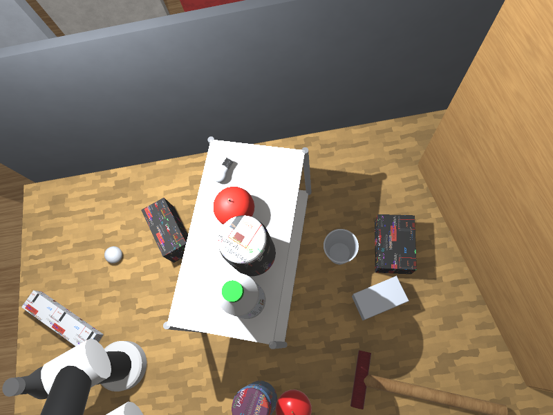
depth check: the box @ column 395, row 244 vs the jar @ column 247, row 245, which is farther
the box
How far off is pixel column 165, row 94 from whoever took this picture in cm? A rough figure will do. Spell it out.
eighty-nine centimetres
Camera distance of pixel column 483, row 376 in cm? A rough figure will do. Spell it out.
eighty-eight centimetres
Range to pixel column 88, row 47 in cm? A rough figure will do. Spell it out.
seventy-three centimetres
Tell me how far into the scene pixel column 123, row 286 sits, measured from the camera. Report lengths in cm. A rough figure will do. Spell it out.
one hundred one centimetres
